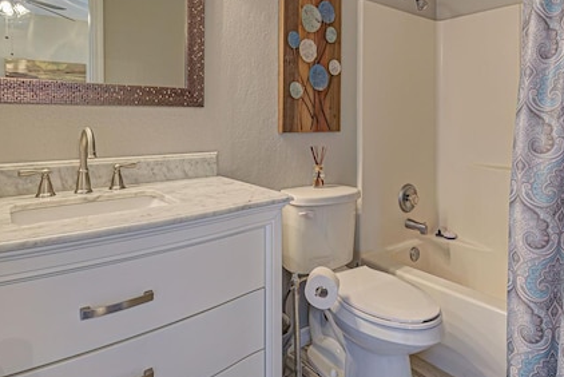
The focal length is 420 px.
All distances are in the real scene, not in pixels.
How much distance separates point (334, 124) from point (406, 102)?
2.04ft

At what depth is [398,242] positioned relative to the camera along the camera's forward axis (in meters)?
2.51

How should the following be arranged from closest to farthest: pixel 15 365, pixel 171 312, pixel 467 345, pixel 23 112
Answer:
pixel 15 365, pixel 171 312, pixel 23 112, pixel 467 345

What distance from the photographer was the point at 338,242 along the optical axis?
1.89m

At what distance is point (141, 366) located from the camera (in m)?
1.08

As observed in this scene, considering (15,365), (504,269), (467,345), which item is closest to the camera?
(15,365)

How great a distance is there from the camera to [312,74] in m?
2.09

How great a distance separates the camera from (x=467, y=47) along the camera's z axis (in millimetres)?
2595

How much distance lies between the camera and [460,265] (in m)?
2.54

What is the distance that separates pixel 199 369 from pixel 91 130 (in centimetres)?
87

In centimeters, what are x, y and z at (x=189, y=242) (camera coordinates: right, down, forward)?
(-25, 15, 114)

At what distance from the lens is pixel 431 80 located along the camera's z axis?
2.70m

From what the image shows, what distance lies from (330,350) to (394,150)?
1.22 meters

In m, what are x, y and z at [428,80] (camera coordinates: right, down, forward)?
(0.94, -0.69, 2.68)

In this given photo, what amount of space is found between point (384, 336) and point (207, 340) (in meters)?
0.66

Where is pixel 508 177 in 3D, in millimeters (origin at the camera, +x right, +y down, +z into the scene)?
(1320, -66, 2426)

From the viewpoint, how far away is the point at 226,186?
1557 millimetres

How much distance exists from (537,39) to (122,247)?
1.58 meters

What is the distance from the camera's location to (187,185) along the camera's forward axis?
1.60 meters

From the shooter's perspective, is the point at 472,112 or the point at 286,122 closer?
the point at 286,122

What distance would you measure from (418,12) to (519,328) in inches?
77.4

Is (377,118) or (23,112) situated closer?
(23,112)

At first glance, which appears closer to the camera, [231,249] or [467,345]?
[231,249]
